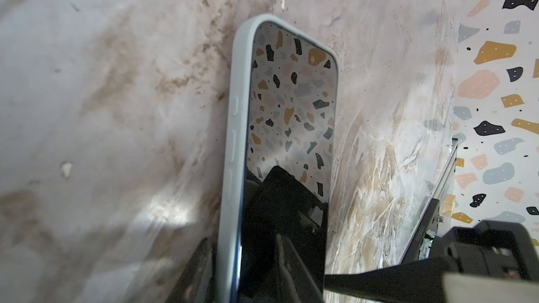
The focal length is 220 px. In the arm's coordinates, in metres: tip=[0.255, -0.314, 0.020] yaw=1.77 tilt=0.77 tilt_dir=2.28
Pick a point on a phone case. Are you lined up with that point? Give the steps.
Phone case: at (235, 110)
Going straight down, the gripper lands at: (242, 254)
Gap right in the image: about -0.002 m
Gap up in the image: about 0.056 m
Image right, in the arm's axes = (cos(yaw), sin(yaw)) = (cos(1.77), sin(1.77)) = (-0.198, 0.980)
Image up, in the arm's axes = (-sin(yaw), cos(yaw)) = (-0.980, -0.198)
Move = gap right * image right + gap up * image up = -0.002 * (-0.198, 0.980) + 0.056 * (-0.980, -0.198) = (-0.054, -0.013) m
New position = tip + move = (0.255, -0.314) + (-0.054, -0.013) = (0.201, -0.327) m
Length of the move = sqrt((-0.054)^2 + (-0.013)^2) = 0.056 m
Lined up (within 0.02 m)? 0.056 >= 0.02, so no
